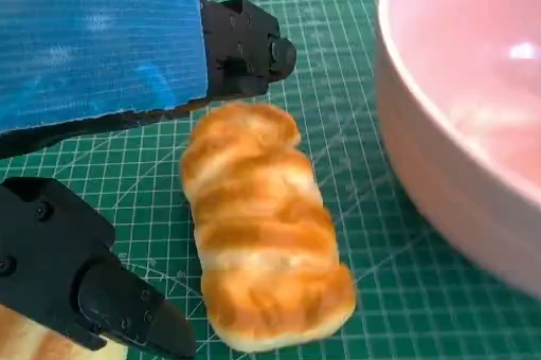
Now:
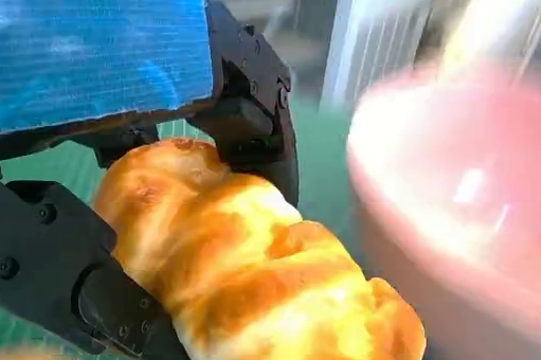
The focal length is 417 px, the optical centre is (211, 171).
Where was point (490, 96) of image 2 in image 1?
out of view
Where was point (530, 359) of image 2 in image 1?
out of view
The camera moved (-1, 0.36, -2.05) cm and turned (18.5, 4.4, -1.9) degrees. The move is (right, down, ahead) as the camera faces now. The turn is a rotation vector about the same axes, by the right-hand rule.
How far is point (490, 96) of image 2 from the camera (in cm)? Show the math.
Same point in image 1: out of view, so can't triangulate
Estimated depth: about 25.7 cm
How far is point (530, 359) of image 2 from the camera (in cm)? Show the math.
Same point in image 1: out of view, so can't triangulate
Estimated depth: about 12.2 cm
